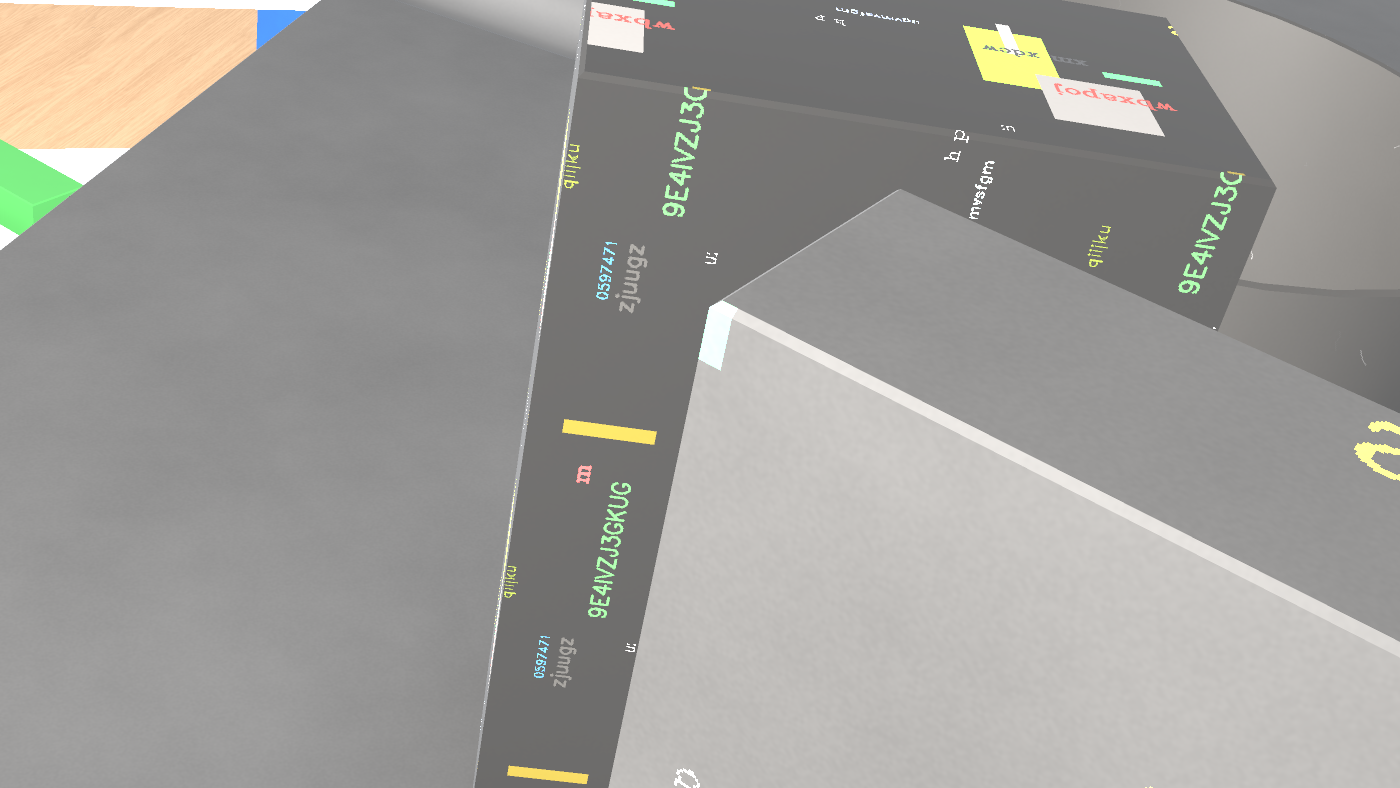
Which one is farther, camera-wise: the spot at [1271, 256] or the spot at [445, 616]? spot at [1271, 256]
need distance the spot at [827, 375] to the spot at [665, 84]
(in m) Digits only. 0.095
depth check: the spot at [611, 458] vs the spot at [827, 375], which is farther spot at [611, 458]
